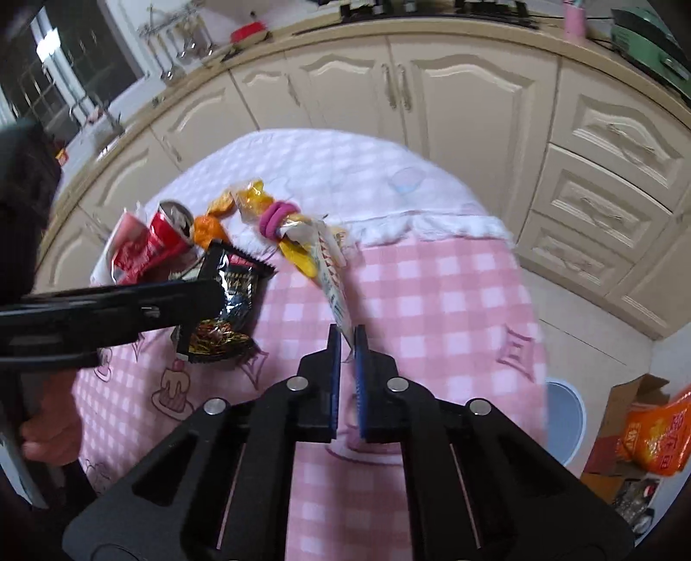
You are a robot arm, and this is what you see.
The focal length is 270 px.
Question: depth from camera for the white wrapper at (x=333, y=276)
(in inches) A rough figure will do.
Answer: 5 in.

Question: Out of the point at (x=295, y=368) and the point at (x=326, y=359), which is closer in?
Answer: The point at (x=326, y=359).

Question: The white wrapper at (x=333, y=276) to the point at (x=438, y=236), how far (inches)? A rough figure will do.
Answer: 3 in.

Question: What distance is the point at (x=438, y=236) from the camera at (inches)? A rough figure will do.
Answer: 7 in.

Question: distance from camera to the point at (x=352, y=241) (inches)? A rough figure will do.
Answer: 7 in.

